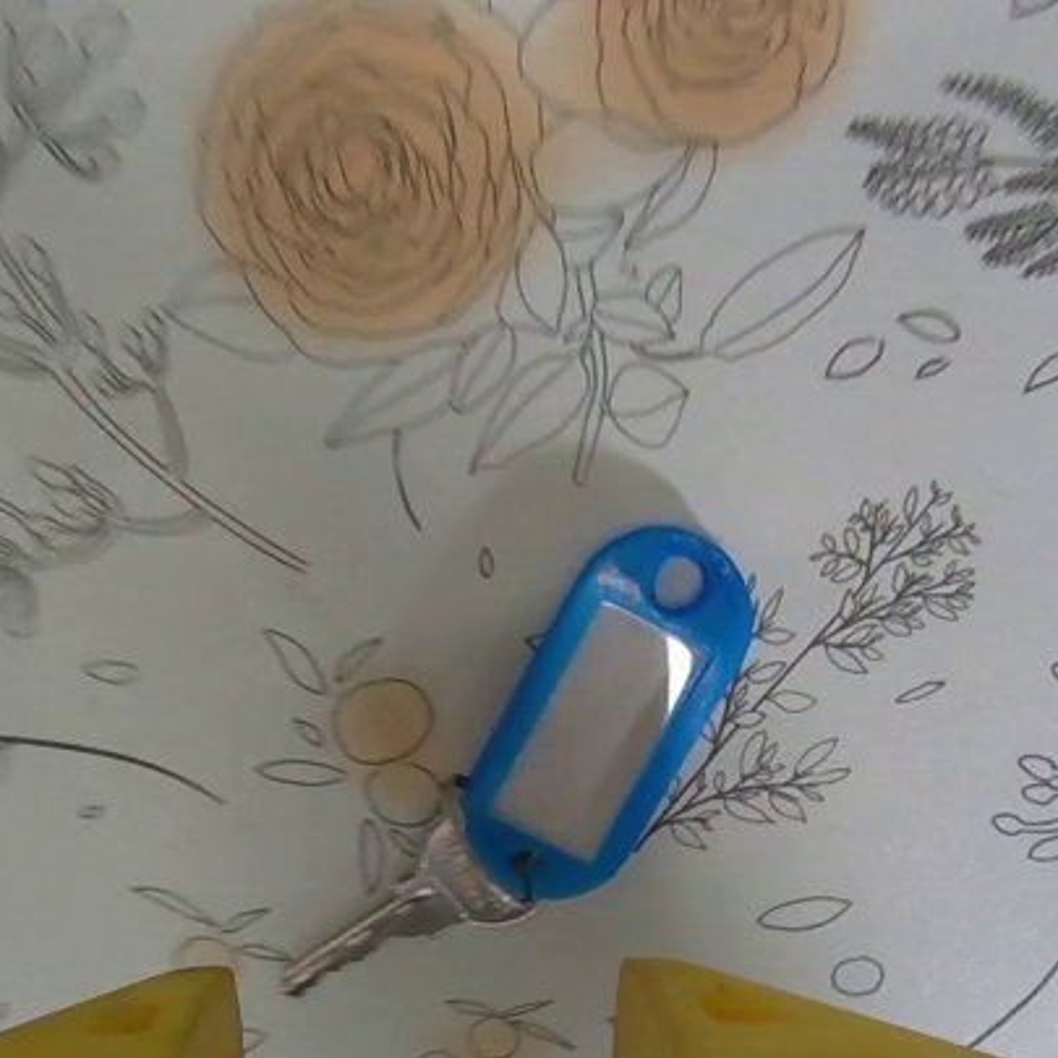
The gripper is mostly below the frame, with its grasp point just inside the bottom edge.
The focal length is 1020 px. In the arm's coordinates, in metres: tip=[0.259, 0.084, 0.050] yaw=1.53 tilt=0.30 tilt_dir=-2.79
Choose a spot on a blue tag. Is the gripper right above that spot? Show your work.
Blue tag: at (594, 722)
Spot straight below the gripper: (460, 860)
Offset right in the image ≈ 0.016 m
Offset up in the image ≈ 0.019 m
Image right, in the arm's axes = (cos(yaw), sin(yaw)) = (cos(1.53), sin(1.53)) = (0.041, 0.999)
Image up, in the arm's axes = (-sin(yaw), cos(yaw)) = (-0.999, 0.041)
Move = offset right * image right + offset up * image up = 0.016 * (0.041, 0.999) + 0.019 * (-0.999, 0.041) = (-0.018, 0.017) m
Goal = tip + move = (0.259, 0.084) + (-0.018, 0.017) = (0.241, 0.101) m
Length of the move = sqrt((-0.018)^2 + 0.017^2) = 0.025 m
Lined up (within 0.02 m)? 0.025 >= 0.02, so no
